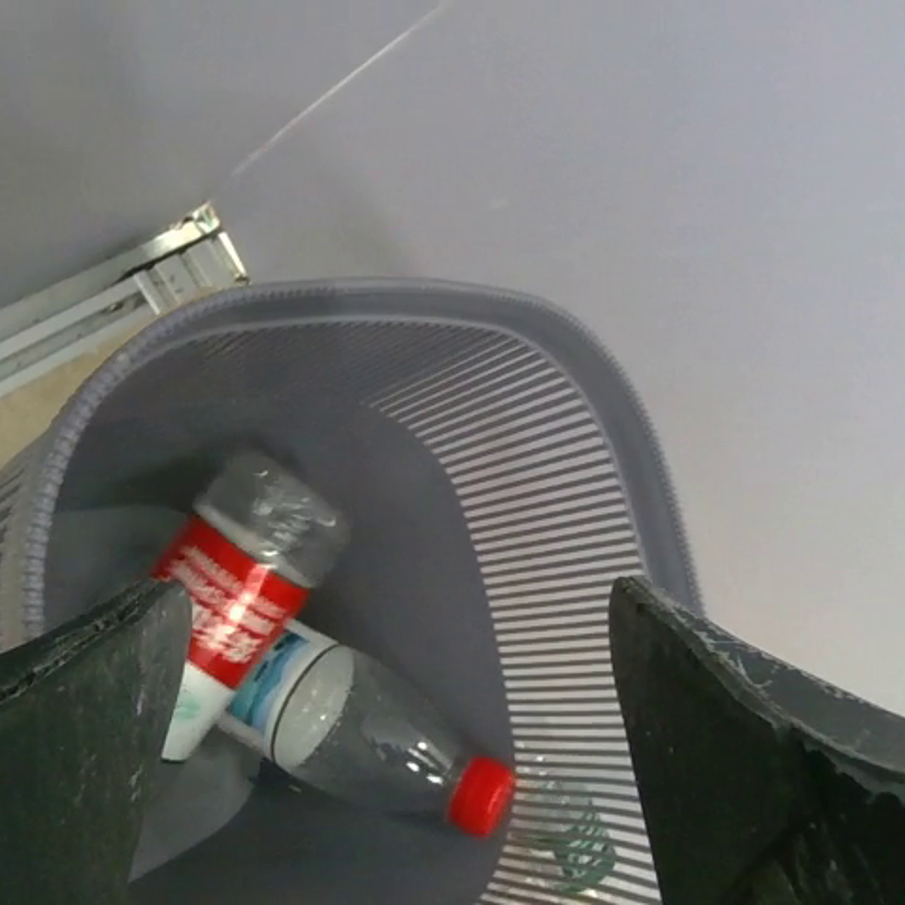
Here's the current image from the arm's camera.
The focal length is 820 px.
Teleop check — nudging the hand 0.74 inches forward, would it still be short of the red cap at [481, 796]? Answer yes or no.
Yes

i need the depth for the bin at [551, 472]
Tell me briefly.
The bin at [551, 472] has a depth from the camera of 13.2 inches.

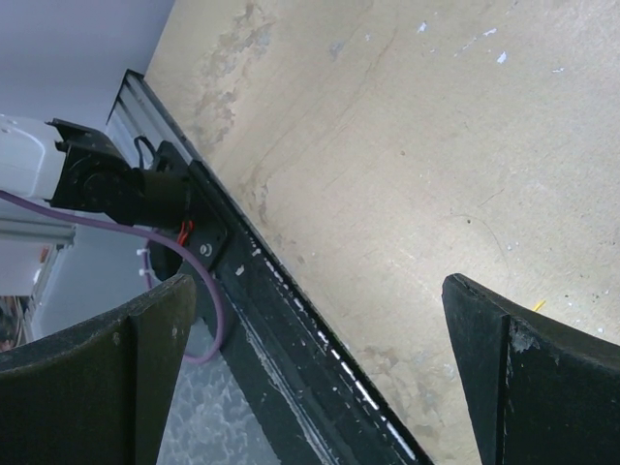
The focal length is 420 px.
Teleop check — nudging the hand 3 inches forward, would it still be short of the black rail at [292, 301]? Answer yes or no.
Yes

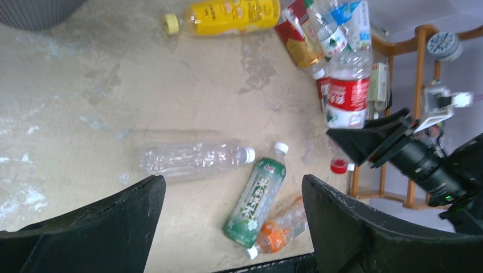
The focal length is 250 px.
Teleop check — nudging the hand 13 inches forward, would it still be short of the green-labelled bottle at [256, 196]? Answer yes or no.
No

